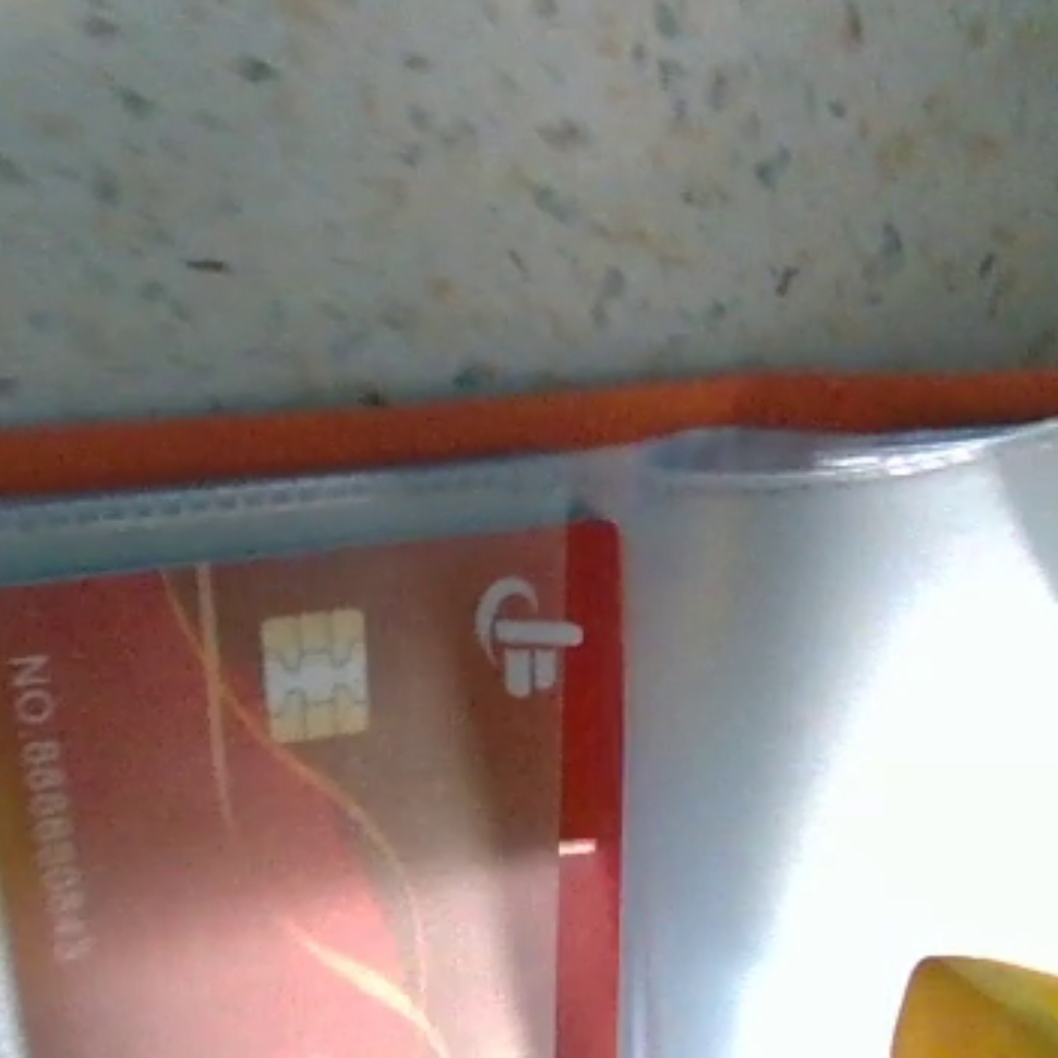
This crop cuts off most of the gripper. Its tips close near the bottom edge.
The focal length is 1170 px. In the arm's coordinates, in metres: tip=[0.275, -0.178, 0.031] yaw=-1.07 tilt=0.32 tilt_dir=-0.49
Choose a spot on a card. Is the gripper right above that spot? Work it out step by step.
Card: pixel (305, 795)
Spot straight below the gripper: (316, 885)
Gap right in the image: about -0.001 m
Gap up in the image: about 0.010 m
Image right, in the arm's axes = (cos(yaw), sin(yaw)) = (cos(-1.07), sin(-1.07)) = (0.480, -0.877)
Image up, in the arm's axes = (-sin(yaw), cos(yaw)) = (0.877, 0.480)
Move = gap right * image right + gap up * image up = -0.001 * (0.480, -0.877) + 0.010 * (0.877, 0.480) = (0.008, 0.006) m
New position = tip + move = (0.275, -0.178) + (0.008, 0.006) = (0.283, -0.172) m
Distance to move = sqrt(0.008^2 + 0.006^2) = 0.010 m
Lined up (within 0.02 m)? 0.010 < 0.02, so yes
